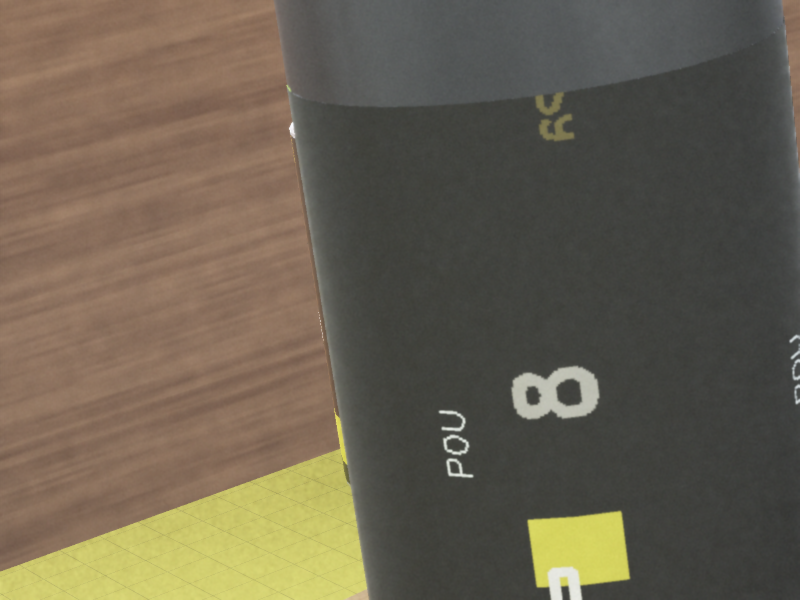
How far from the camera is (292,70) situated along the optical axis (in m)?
0.390

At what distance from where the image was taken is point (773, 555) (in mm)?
393

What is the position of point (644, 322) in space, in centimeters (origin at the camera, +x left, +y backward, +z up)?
(-4.0, -37.1, -0.4)

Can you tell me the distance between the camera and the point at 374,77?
14.51 inches

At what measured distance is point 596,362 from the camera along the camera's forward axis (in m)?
0.372

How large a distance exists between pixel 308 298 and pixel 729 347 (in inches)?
25.73

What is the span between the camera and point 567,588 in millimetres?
384

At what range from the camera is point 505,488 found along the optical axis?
1.250ft

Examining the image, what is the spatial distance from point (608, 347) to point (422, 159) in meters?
0.043

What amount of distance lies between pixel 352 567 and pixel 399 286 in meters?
0.225

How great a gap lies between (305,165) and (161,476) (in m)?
0.616

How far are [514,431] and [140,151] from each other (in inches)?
24.01

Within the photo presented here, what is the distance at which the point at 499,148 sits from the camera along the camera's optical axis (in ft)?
1.191

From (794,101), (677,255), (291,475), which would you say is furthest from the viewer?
(794,101)

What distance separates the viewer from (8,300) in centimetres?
94.3

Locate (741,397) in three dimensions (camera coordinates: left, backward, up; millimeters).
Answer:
(-57, -382, -16)

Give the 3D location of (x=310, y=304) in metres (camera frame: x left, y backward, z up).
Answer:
(0.040, -1.026, -0.002)

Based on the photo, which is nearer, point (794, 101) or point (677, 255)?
point (677, 255)

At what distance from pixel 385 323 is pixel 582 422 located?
0.123ft

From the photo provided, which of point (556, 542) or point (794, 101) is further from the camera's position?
point (794, 101)

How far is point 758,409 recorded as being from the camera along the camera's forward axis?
38.5cm

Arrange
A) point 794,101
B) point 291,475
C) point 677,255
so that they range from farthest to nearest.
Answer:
point 794,101, point 291,475, point 677,255
